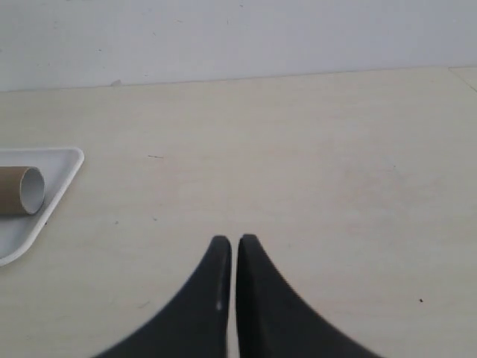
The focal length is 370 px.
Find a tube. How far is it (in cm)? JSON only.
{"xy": [19, 190], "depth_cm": 38.7}
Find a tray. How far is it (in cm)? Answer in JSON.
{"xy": [52, 190], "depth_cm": 43.7}
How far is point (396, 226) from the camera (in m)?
0.359
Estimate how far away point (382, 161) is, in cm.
44.9
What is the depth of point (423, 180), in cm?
41.5
